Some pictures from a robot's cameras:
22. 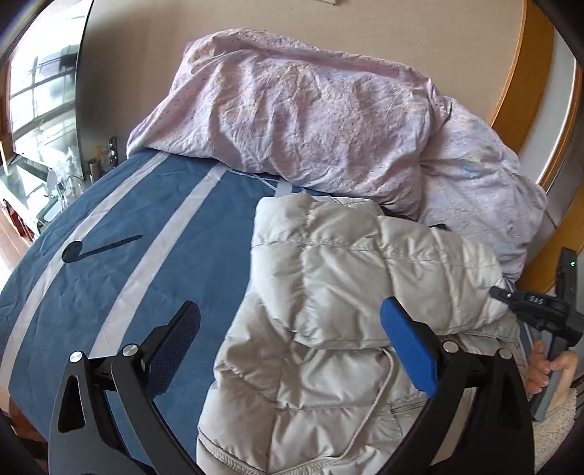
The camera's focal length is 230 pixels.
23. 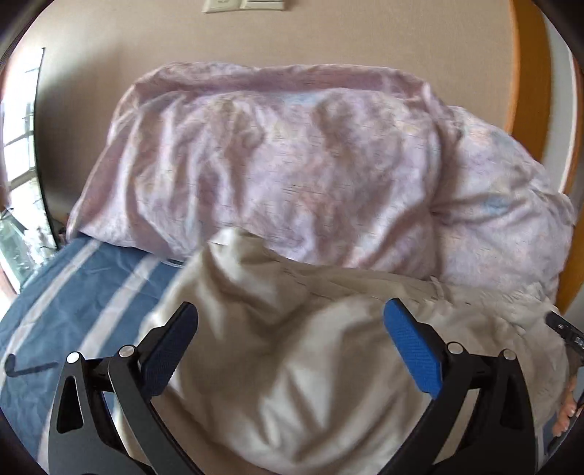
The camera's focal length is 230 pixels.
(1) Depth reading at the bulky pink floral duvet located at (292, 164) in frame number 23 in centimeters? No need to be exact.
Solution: 24
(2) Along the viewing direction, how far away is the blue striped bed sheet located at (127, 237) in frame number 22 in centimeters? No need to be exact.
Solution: 23
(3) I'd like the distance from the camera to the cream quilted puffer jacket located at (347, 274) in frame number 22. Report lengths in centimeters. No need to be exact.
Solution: 21
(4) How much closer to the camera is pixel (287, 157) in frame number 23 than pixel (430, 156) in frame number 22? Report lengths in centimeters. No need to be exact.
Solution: 17
